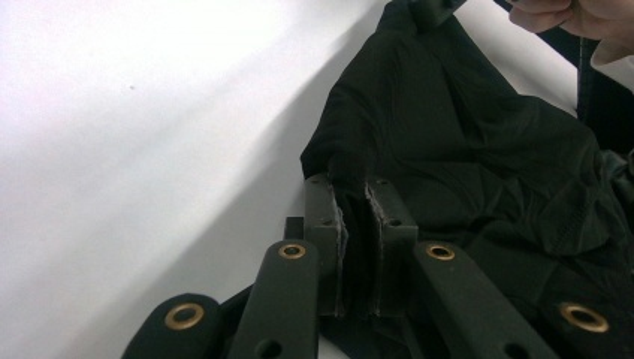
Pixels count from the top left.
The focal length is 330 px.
> What depth would a depth sensor at the camera report for point <396, 69>?
[1] 46mm
[2] 93mm
[3] 189mm
3
> Which one is closer to the lens, point <284, 278> or point <136, 252>, in this image?
[1] point <136, 252>
[2] point <284, 278>
2
> Can you tell how far point <389, 169> is from the camera?
[1] 255mm
[2] 160mm
2
> From where this photo was taken, how far away is point <135, 159>?
[1] 61mm
[2] 114mm
2
